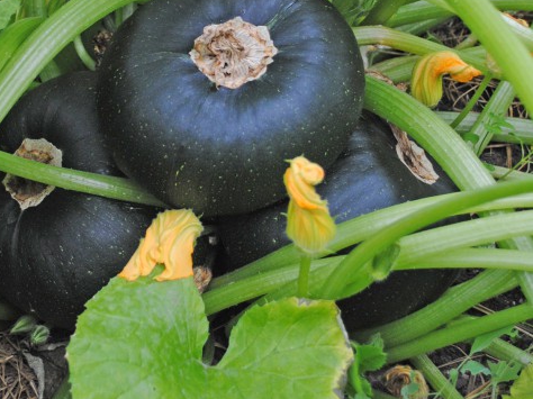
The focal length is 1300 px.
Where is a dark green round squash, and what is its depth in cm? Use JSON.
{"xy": [228, 88], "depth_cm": 97.3}
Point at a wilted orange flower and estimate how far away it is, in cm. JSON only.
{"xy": [307, 207], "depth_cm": 82.1}
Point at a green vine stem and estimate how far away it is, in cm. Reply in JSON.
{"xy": [68, 178], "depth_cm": 100.7}
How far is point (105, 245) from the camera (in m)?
1.030
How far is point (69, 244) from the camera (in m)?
1.033
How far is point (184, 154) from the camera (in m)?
0.970
